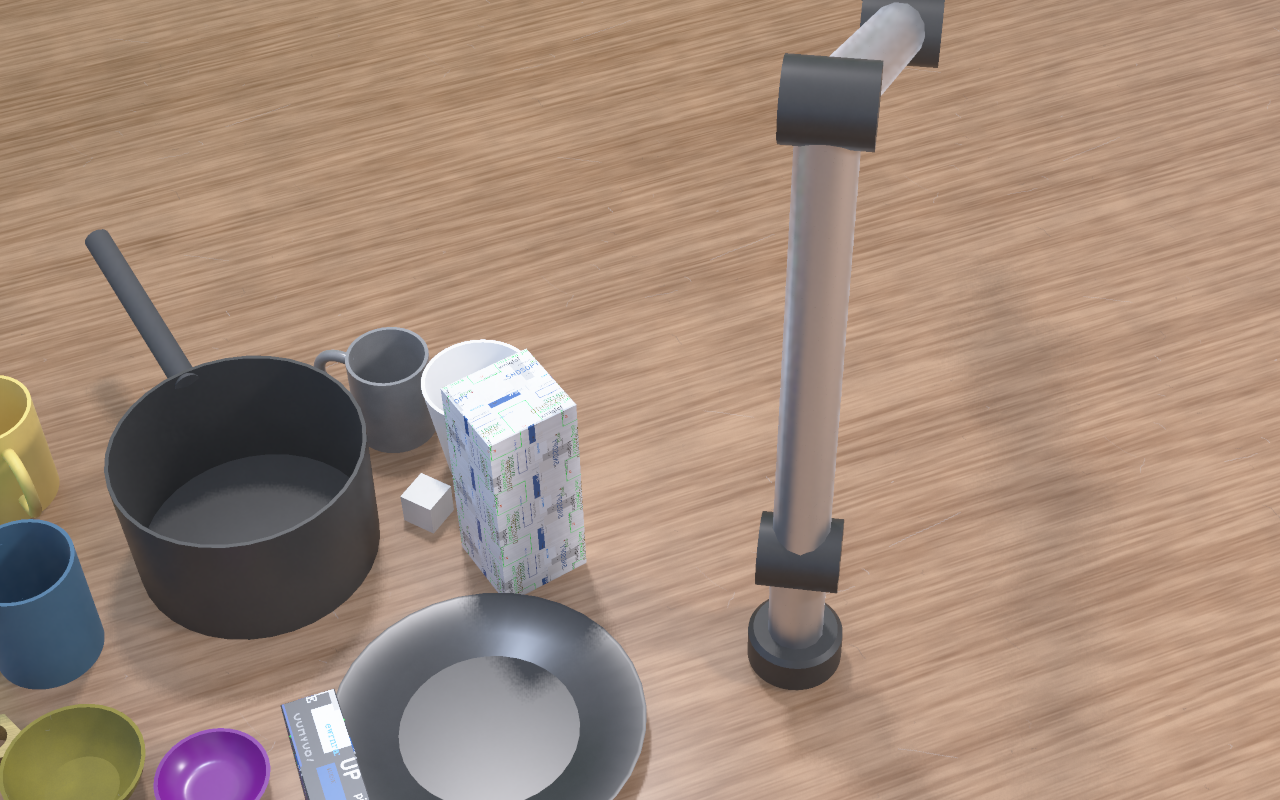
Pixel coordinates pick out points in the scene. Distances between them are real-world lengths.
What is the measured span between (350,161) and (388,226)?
0.108 meters

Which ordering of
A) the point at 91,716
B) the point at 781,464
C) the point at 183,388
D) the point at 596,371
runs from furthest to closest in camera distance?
the point at 596,371 → the point at 183,388 → the point at 91,716 → the point at 781,464

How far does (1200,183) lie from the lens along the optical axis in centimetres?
187.6

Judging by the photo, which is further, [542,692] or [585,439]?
[585,439]

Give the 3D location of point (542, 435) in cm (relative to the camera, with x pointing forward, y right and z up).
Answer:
(143.8, -7.1, -2.6)

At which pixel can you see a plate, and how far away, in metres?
[494, 704], 1.472 metres

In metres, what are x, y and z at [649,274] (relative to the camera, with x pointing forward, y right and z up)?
(1.804, 0.009, 0.115)

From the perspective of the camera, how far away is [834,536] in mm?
1389

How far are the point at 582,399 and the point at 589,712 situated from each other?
0.330 m

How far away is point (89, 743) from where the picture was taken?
1449 mm

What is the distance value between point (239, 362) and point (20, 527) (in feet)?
0.707

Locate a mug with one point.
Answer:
[23, 456]

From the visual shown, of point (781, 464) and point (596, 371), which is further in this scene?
point (596, 371)

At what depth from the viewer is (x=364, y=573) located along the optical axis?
1559mm

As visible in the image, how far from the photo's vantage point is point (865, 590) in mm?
1545

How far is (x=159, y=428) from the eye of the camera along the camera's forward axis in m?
1.578

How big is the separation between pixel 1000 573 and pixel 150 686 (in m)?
0.664

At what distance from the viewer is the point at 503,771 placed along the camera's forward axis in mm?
1431

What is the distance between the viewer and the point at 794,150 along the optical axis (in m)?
1.194
